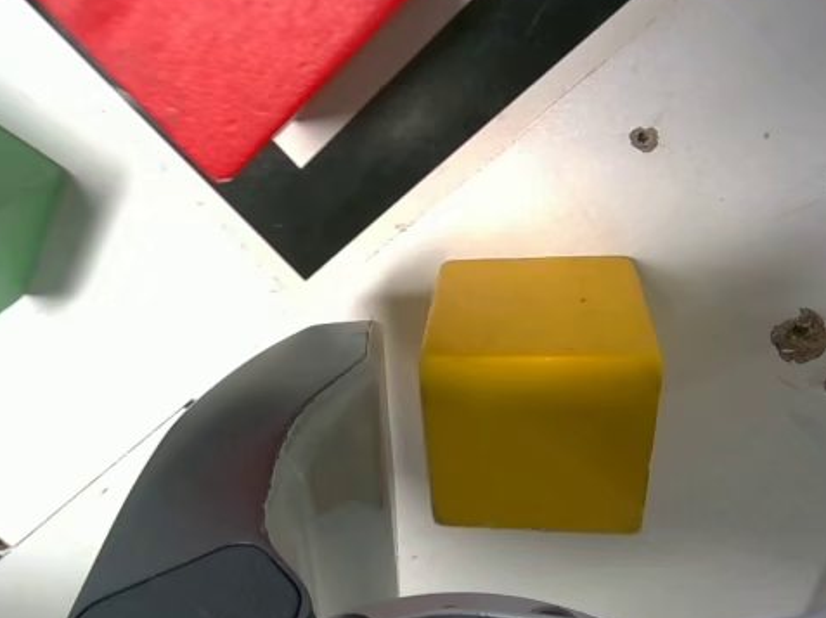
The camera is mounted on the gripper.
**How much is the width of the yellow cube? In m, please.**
0.039 m.

